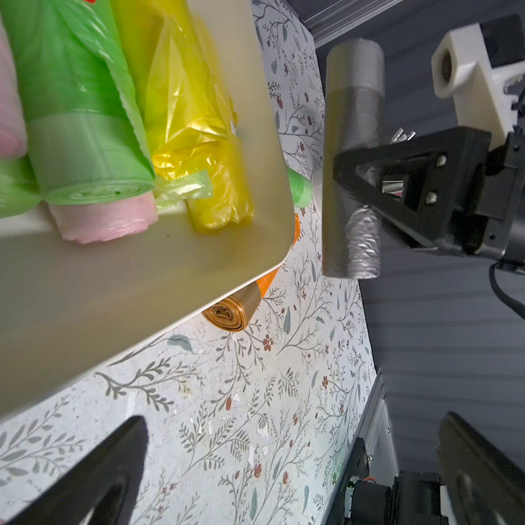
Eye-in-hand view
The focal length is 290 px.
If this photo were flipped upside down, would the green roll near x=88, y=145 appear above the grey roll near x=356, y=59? Yes.
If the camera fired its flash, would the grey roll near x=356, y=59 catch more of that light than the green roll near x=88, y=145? No.
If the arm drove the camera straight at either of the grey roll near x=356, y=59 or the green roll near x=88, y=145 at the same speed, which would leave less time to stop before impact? The green roll.
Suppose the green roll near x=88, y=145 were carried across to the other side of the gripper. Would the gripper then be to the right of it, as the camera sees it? No.
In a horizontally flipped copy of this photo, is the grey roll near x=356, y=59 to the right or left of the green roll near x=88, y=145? Left.
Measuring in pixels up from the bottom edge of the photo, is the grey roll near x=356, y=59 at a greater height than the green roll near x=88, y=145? Yes.
